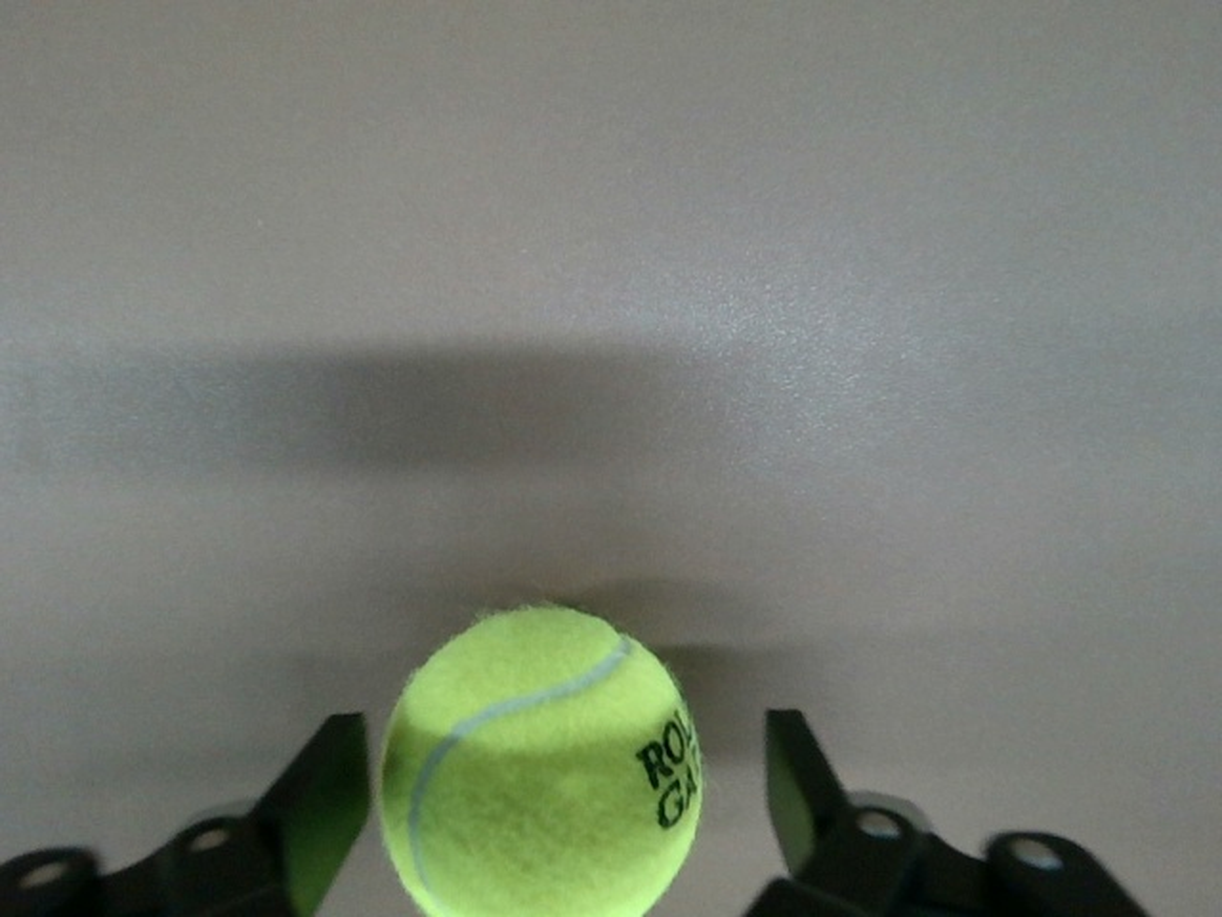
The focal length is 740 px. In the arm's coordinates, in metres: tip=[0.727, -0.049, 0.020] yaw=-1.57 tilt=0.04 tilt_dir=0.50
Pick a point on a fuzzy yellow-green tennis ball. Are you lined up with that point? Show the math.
Fuzzy yellow-green tennis ball: pixel (543, 761)
Spot straight below the gripper: (566, 730)
Offset right in the image: about -0.002 m
Offset up in the image: about 0.007 m, after correcting for the viewing angle (in raw pixels, the point is below the landing spot)
Image right, in the arm's axes = (cos(yaw), sin(yaw)) = (cos(-1.57), sin(-1.57)) = (0.001, -1.000)
Image up, in the arm's axes = (-sin(yaw), cos(yaw)) = (1.000, 0.001)
Move = offset right * image right + offset up * image up = -0.002 * (0.001, -1.000) + 0.007 * (1.000, 0.001) = (0.007, 0.002) m
Goal = tip + move = (0.727, -0.049) + (0.007, 0.002) = (0.734, -0.047) m
Distance to move = sqrt(0.007^2 + 0.002^2) = 0.007 m
Lined up (within 0.02 m)? 0.007 < 0.02, so yes
